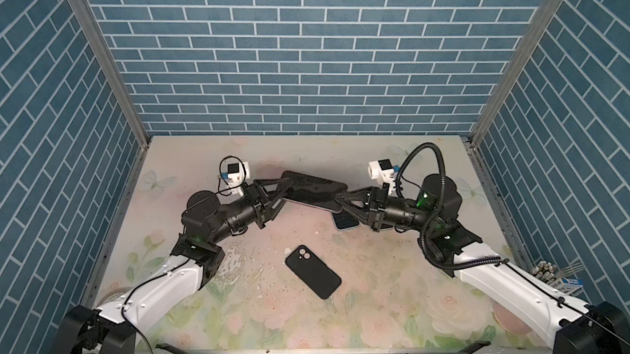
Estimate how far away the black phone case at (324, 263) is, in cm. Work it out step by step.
True size ≈ 13.5 cm
Edges: (306, 245), (342, 281)
Apparent size = √((342 - 306)² + (281 - 245)²) = 51 px
Focal length ≈ 350 px
Depth = focal length × true size / apparent size = 350 × 13.5 / 51 = 92.6 cm
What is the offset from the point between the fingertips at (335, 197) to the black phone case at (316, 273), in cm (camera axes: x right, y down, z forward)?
-2.8, 21.9, 20.8
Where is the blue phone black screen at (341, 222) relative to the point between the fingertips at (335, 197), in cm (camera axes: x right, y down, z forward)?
4.9, 9.5, 28.4
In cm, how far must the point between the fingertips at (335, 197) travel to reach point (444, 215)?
21.2
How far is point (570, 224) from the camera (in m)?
0.84
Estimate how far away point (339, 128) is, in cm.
124.6
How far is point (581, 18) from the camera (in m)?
0.82
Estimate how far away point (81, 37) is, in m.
0.93
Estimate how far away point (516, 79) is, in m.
1.05
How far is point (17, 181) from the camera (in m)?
0.70
